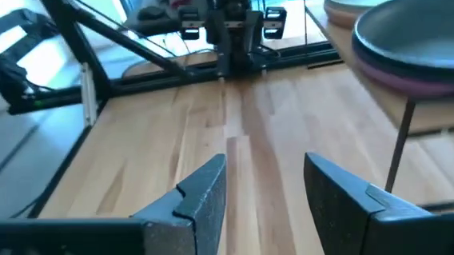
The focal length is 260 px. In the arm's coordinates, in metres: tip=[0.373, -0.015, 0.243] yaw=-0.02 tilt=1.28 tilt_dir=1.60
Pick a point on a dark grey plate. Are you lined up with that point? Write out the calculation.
Dark grey plate: pixel (425, 30)
Where the gripper would land if it went straight down: below the picture
Offset right in the picture ≈ 0.212 m
Offset up in the picture ≈ 0.247 m
Picture right, in the arm's axes = (cos(yaw), sin(yaw)) = (cos(-0.02), sin(-0.02)) = (1.000, -0.020)
Picture up, in the arm's axes = (-sin(yaw), cos(yaw)) = (0.020, 1.000)
Move = offset right × picture right + offset up × picture up = 0.212 × (1.000, -0.020) + 0.247 × (0.020, 1.000) = (0.217, 0.243) m
Goal = tip + move = (0.373, -0.015) + (0.217, 0.243) = (0.590, 0.228) m
Distance to move = √(0.217² + 0.243²) = 0.326 m
Lined up (within 0.02 m)? 0.326 ≥ 0.02, so no
